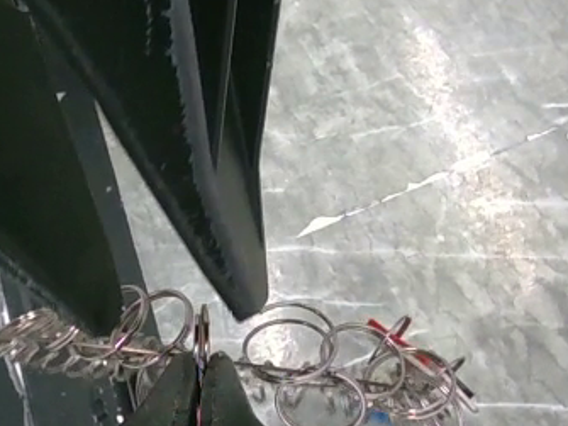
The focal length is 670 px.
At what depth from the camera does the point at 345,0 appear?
1.397ft

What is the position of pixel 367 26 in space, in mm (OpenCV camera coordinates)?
(49, -110, 417)

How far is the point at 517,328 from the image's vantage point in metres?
0.347

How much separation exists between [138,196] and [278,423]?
17.2 centimetres

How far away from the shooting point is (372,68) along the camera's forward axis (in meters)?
0.409

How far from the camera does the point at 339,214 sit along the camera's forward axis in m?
0.389

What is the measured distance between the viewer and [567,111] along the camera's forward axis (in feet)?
1.217

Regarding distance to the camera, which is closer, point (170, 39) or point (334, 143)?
point (170, 39)

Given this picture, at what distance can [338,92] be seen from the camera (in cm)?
41.0

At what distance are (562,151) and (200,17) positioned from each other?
0.303 meters

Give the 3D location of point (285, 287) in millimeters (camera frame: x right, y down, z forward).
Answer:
(1, 43, 386)

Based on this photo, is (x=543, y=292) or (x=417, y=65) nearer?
(x=543, y=292)

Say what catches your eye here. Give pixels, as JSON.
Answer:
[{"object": "keys", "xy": [407, 389]}]

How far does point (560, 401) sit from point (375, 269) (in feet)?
0.374

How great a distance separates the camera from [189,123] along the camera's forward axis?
0.315 ft

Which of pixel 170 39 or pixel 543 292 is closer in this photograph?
pixel 170 39

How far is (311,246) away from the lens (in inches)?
15.28

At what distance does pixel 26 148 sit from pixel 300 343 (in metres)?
0.273
